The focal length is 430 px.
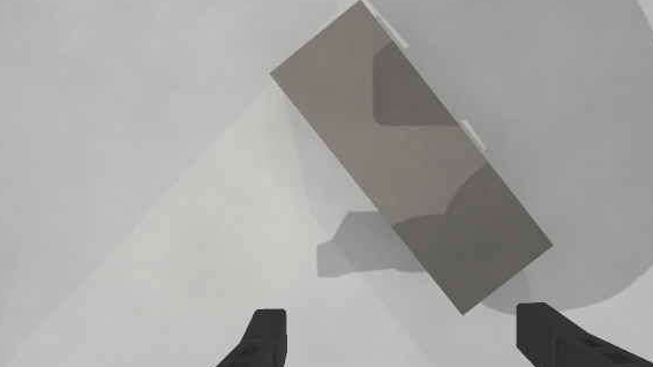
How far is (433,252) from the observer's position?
0.167 metres

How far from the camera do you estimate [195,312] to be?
212mm

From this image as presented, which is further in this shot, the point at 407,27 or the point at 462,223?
the point at 407,27

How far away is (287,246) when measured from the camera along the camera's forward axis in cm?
20.9

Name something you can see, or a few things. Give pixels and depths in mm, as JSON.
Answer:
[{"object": "block", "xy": [411, 157], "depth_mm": 166}]

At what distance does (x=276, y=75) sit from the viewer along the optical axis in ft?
0.544

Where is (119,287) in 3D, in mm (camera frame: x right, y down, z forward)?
(-101, 51, 213)

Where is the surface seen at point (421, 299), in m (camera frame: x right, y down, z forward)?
(0.046, 0.056, 0.208)

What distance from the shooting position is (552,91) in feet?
0.662

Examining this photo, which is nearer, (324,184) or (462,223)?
(462,223)

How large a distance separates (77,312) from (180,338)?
5.2 cm

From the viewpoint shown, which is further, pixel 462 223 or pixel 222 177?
pixel 222 177

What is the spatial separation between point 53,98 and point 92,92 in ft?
0.063

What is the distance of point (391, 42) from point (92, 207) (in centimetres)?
16.0

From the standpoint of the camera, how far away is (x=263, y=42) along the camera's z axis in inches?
8.07

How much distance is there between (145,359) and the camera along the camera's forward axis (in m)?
0.214

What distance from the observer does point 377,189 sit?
0.547 feet
